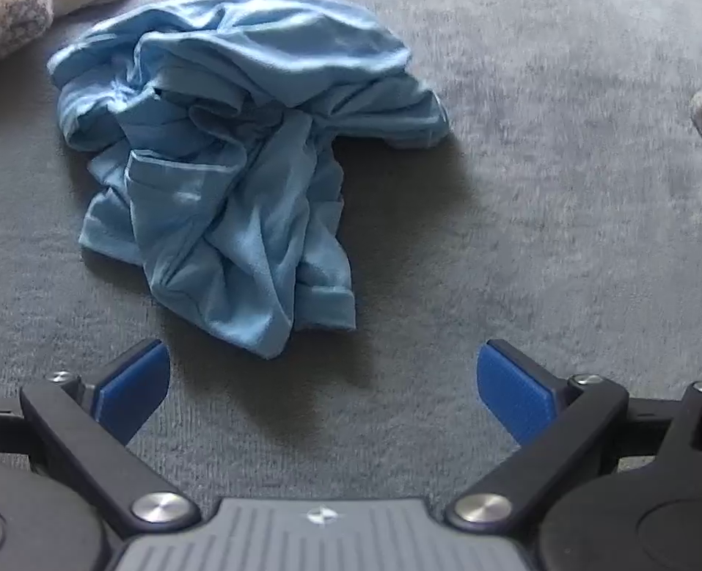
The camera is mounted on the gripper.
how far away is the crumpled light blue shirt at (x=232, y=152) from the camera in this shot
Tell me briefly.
Approximately 27.3 cm.
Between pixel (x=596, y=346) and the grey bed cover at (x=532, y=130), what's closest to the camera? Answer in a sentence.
Pixel (x=596, y=346) is closer.
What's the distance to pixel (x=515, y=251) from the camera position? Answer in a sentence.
The camera is 30.0 cm from pixel (x=515, y=251).
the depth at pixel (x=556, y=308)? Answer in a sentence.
The camera is 28.1 cm from pixel (x=556, y=308).
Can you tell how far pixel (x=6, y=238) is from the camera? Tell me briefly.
Around 27.0 cm.
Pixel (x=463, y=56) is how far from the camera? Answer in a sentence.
The camera is 39.3 cm from pixel (x=463, y=56).
